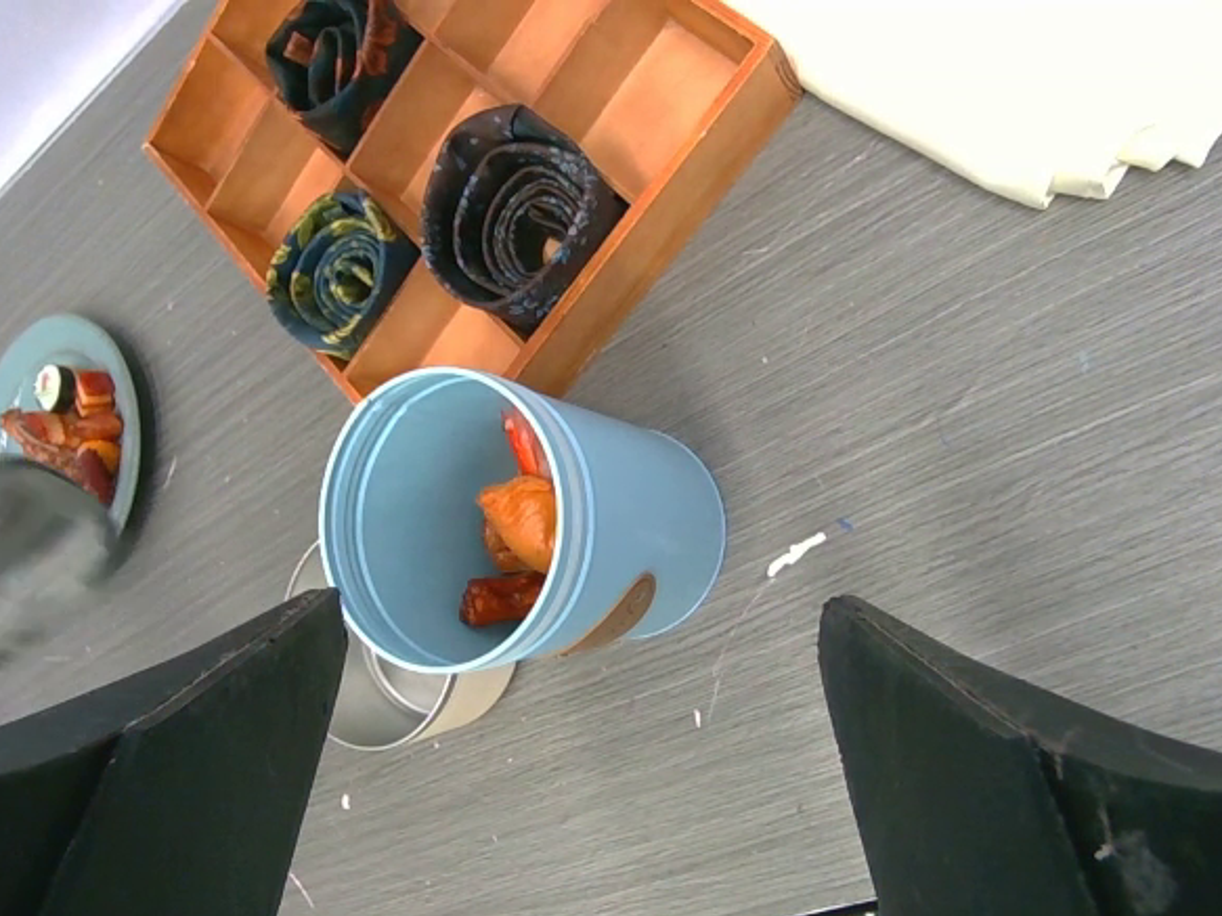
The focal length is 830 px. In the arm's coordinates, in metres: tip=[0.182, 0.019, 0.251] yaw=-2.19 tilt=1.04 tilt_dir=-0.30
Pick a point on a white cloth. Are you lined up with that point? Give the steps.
White cloth: pixel (1036, 99)
Where the gripper would land if lowered straight down: (843, 593)
Error right in the image ≈ 0.084 m
Error up in the image ≈ 0.195 m
Image right, in the arm's axes = (cos(yaw), sin(yaw)) = (cos(-2.19), sin(-2.19)) = (-0.580, -0.814)
Image up, in the arm's axes = (-sin(yaw), cos(yaw)) = (0.814, -0.580)
Move = error right · image right + error up · image up = 0.084 · (-0.580, -0.814) + 0.195 · (0.814, -0.580) = (0.110, -0.181) m
Target = tip + move = (0.182, 0.019) + (0.110, -0.181) = (0.292, -0.162) m
Length of the move = √(0.110² + (-0.181)²) = 0.212 m
Lined up (within 0.02 m)? 0.212 ≥ 0.02, so no
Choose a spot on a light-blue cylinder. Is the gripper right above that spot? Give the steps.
Light-blue cylinder: pixel (422, 445)
Where the gripper would land if lowered straight down: (843, 593)
Error right in the image ≈ -0.136 m
Error up in the image ≈ 0.059 m
Image right, in the arm's axes = (cos(yaw), sin(yaw)) = (cos(-2.19), sin(-2.19)) = (-0.580, -0.814)
Image up, in the arm's axes = (-sin(yaw), cos(yaw)) = (0.814, -0.580)
Move = error right · image right + error up · image up = -0.136 · (-0.580, -0.814) + 0.059 · (0.814, -0.580) = (0.127, 0.076) m
Target = tip + move = (0.182, 0.019) + (0.127, 0.076) = (0.309, 0.095) m
Length of the move = √(0.127² + 0.076²) = 0.148 m
Lined up (within 0.02 m)? 0.148 ≥ 0.02, so no
